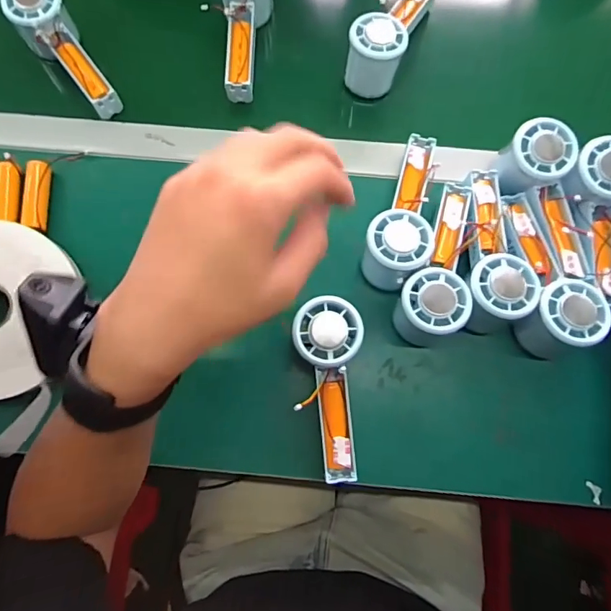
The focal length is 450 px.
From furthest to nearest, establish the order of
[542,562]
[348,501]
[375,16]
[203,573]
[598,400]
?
[542,562], [348,501], [203,573], [375,16], [598,400]

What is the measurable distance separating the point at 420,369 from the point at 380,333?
0.050m

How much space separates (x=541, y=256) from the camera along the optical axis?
411mm

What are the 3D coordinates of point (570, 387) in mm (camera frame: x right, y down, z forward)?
(247, 77, 423)

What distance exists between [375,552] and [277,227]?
0.443 metres

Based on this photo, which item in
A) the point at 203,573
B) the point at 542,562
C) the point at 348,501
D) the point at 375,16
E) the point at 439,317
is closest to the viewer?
the point at 439,317

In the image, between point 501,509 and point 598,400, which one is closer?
point 598,400

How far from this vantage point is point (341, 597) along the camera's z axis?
0.539 metres

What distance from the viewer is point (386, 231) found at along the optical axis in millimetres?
391

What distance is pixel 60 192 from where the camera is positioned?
0.475m

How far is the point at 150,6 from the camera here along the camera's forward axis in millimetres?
713

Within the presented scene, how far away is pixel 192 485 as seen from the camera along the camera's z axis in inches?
23.74

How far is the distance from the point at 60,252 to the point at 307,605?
1.540ft

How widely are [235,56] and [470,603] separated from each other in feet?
2.151

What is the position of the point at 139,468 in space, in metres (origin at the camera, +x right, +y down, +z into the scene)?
(-0.121, 0.119, 0.331)

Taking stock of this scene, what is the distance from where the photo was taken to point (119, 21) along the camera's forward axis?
70.0cm

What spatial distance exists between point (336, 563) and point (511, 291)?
1.182ft

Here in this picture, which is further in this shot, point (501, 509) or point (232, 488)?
point (501, 509)

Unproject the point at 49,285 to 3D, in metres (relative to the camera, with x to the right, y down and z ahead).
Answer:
(-0.140, -0.011, 0.246)

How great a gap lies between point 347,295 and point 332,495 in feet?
1.075

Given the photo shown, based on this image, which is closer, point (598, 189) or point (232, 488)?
point (598, 189)

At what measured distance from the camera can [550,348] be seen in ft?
1.391

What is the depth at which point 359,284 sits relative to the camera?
43.8 centimetres
